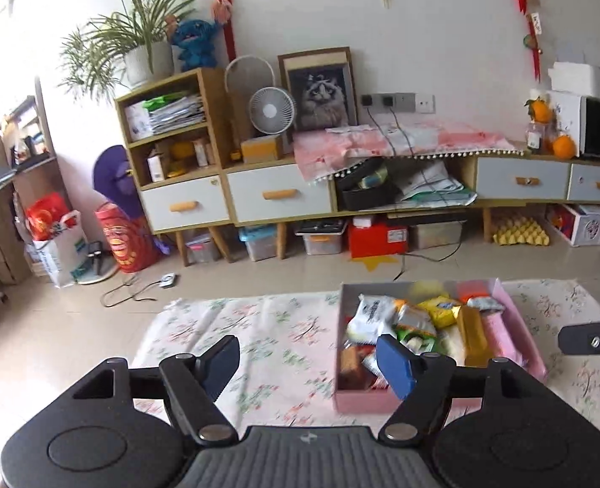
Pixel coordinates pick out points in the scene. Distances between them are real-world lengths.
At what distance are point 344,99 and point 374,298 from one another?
1.005 metres

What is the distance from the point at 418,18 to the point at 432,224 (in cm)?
87.7

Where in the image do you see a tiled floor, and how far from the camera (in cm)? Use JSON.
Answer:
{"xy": [267, 275], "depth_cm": 119.6}

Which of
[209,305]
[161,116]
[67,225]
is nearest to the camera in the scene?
[209,305]

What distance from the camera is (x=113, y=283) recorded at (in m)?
1.326

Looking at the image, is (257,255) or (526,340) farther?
(257,255)

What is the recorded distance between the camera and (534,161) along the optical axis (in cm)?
92.4

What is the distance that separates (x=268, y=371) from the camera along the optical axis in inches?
15.02

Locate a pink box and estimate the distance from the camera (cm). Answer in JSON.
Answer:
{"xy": [359, 400], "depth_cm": 29.1}

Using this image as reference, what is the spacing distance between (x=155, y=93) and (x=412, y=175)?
102.1cm

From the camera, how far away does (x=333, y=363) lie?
38.0 centimetres

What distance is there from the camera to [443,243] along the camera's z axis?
45.86 inches

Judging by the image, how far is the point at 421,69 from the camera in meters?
1.088

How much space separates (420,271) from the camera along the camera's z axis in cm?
106.2

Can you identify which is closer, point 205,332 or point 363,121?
point 205,332

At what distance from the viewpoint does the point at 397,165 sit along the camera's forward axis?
113.7 cm

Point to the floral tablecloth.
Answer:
(247,339)

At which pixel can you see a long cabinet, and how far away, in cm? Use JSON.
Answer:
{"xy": [352, 182], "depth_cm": 105.9}

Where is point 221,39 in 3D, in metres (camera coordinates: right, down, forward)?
(-0.332, -0.869, 1.098)

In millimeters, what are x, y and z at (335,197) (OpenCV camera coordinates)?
(124, -166, 1106)

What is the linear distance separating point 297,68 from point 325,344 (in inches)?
43.18
